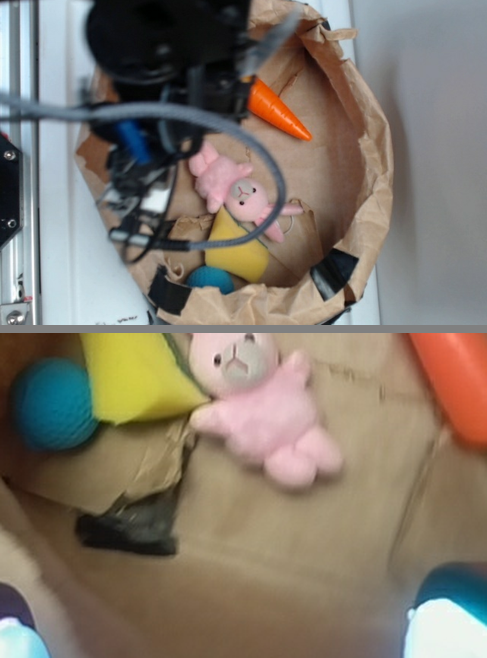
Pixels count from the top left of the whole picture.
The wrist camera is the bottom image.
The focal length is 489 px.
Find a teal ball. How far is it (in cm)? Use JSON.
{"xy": [56, 404], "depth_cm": 20.7}
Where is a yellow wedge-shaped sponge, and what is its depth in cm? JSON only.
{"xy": [132, 355], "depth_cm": 19.7}
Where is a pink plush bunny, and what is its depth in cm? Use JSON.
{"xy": [252, 383], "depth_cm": 19.5}
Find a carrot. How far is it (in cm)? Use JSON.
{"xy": [455, 347], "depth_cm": 19.2}
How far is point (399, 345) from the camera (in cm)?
21.9
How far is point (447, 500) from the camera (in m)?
0.214
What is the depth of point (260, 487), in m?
0.227
